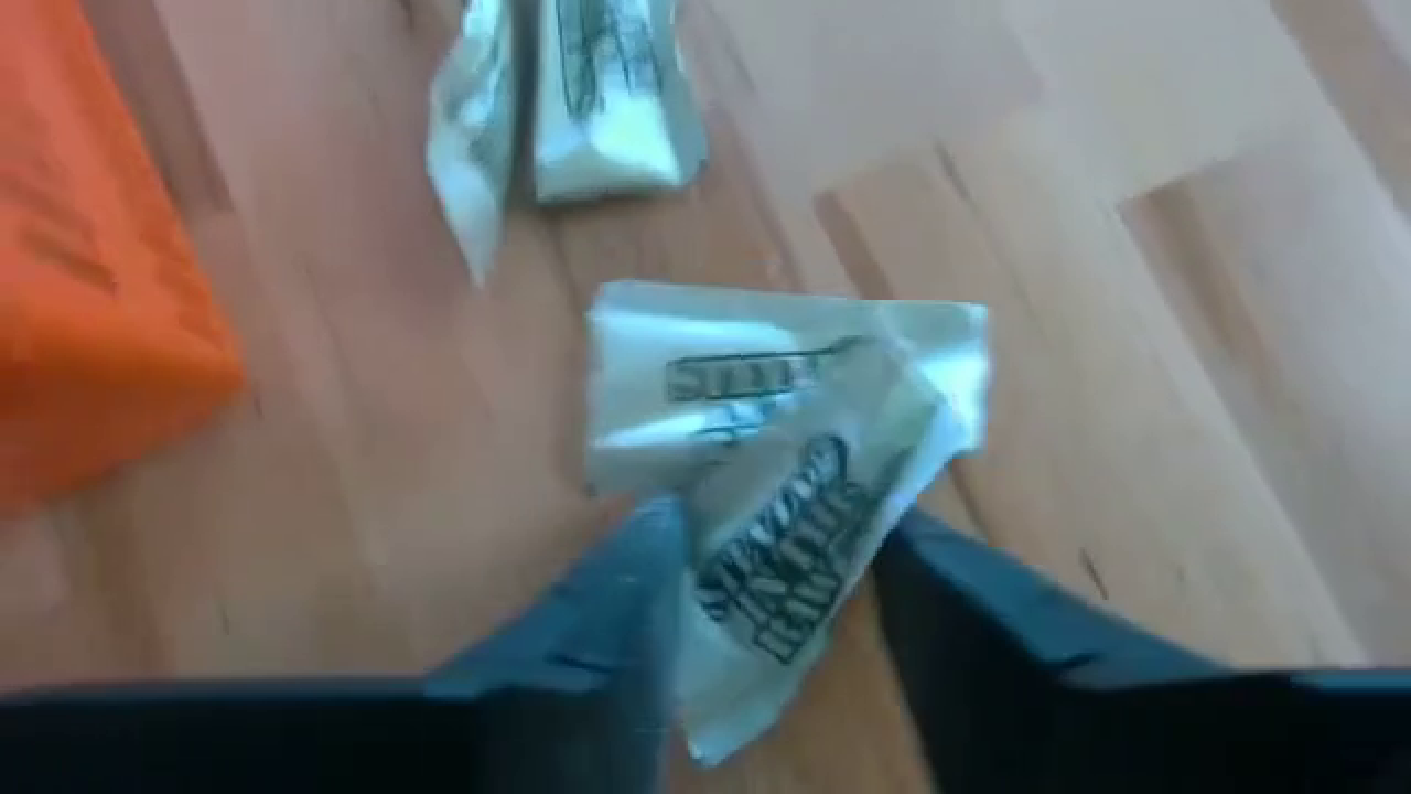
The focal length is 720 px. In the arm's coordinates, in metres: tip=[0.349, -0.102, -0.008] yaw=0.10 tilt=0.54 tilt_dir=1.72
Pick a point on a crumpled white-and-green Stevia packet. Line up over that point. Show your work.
Crumpled white-and-green Stevia packet: pixel (785, 477)
Going straight down, the gripper lands at: (783, 521)
Offset right in the image: about 0.000 m
Offset up in the image: about 0.006 m
Image right, in the arm's axes = (cos(yaw), sin(yaw)) = (cos(0.10), sin(0.10)) = (0.995, 0.100)
Image up, in the arm's axes = (-sin(yaw), cos(yaw)) = (-0.100, 0.995)
Move = offset right * image right + offset up * image up = 0.000 * (0.995, 0.100) + 0.006 * (-0.100, 0.995) = (-0.001, 0.006) m
Goal = tip + move = (0.349, -0.102) + (-0.001, 0.006) = (0.348, -0.096) m
Length of the move = sqrt((-0.001)^2 + 0.006^2) = 0.006 m
Lined up before the move (within 0.02 m)? 0.006 < 0.02, so yes
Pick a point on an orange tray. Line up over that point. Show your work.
Orange tray: pixel (89, 287)
Going straight down, the gripper lands at: (783, 521)
Offset right in the image: about -0.080 m
Offset up in the image: about 0.025 m
Image right, in the arm's axes = (cos(yaw), sin(yaw)) = (cos(0.10), sin(0.10)) = (0.995, 0.100)
Image up, in the arm's axes = (-sin(yaw), cos(yaw)) = (-0.100, 0.995)
Move = offset right * image right + offset up * image up = -0.080 * (0.995, 0.100) + 0.025 * (-0.100, 0.995) = (-0.082, 0.017) m
Goal = tip + move = (0.349, -0.102) + (-0.082, 0.017) = (0.267, -0.085) m
Length of the move = sqrt((-0.082)^2 + 0.017^2) = 0.084 m
Lined up before the move (within 0.02 m)? 0.084 >= 0.02, so no
